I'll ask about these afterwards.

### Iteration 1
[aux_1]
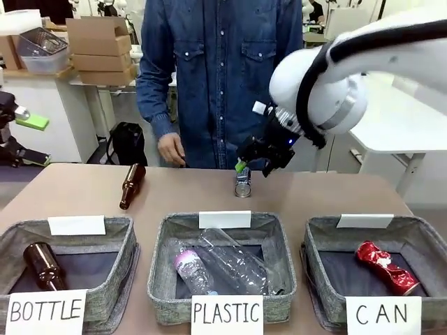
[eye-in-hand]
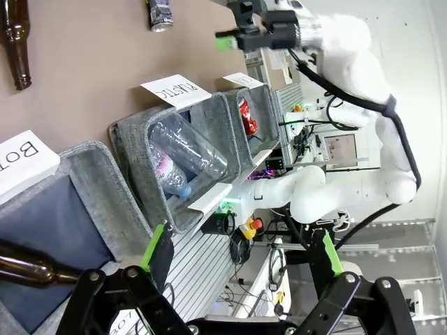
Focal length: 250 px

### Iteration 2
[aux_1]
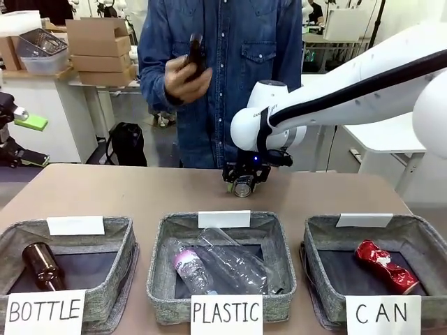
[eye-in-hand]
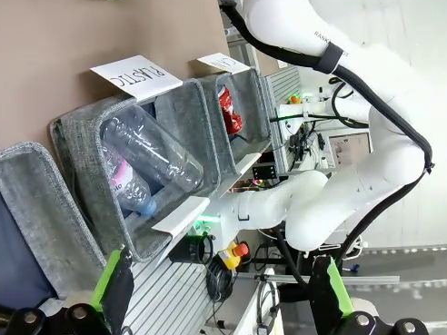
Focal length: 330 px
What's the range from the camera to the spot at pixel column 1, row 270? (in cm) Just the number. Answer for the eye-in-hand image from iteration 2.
32.5
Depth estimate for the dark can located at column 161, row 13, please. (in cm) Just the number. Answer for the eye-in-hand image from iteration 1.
48.1
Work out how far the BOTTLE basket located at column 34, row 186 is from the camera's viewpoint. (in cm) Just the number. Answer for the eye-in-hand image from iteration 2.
34.1
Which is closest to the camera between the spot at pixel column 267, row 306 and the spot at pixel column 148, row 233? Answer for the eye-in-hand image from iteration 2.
spot at pixel column 148, row 233
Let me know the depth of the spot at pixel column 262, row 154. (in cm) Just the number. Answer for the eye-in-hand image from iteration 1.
83.1
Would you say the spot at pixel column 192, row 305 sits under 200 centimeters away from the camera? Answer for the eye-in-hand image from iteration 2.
yes
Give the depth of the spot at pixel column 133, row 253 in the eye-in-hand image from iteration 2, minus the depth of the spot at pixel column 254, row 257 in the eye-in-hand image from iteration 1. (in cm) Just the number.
-80.5
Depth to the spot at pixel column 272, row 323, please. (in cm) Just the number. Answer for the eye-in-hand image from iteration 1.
8.1
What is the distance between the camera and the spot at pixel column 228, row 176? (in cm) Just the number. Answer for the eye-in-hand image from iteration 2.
69.9
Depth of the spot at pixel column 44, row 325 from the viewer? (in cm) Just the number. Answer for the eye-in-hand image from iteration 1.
26.2
